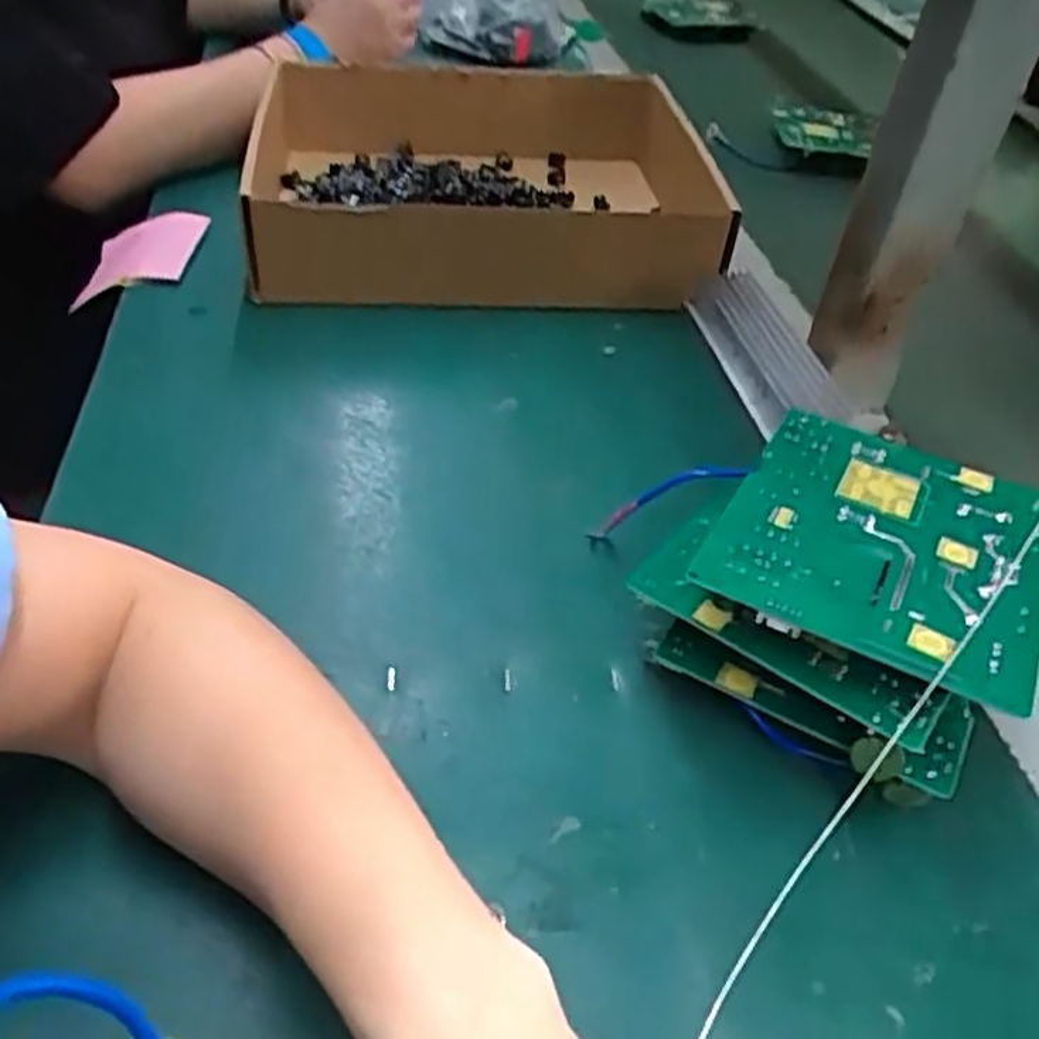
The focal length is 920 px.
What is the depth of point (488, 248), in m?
0.59
